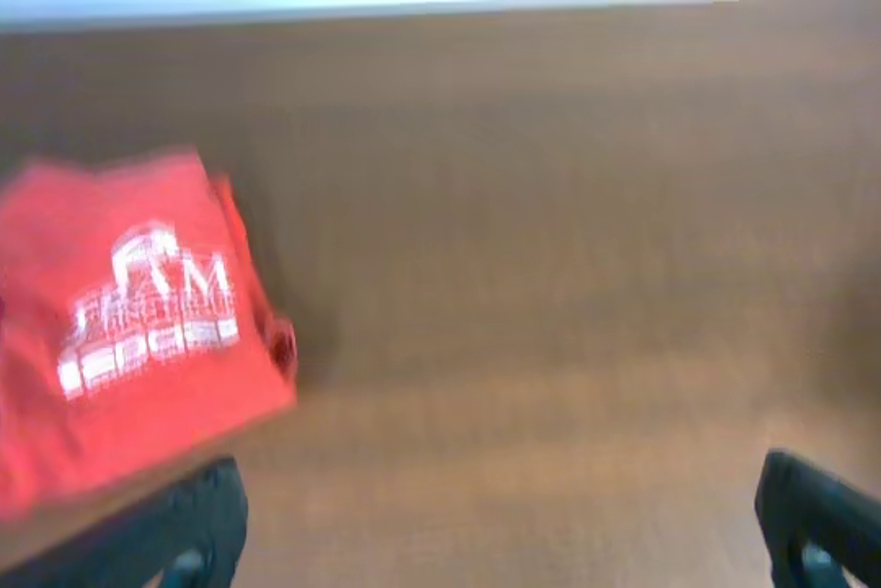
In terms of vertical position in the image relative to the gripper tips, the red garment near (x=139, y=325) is further up.
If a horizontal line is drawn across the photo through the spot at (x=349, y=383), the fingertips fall below it.
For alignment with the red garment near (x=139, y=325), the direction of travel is left.
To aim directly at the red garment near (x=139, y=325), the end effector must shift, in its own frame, down.
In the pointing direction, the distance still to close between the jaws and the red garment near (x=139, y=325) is 184 millimetres.
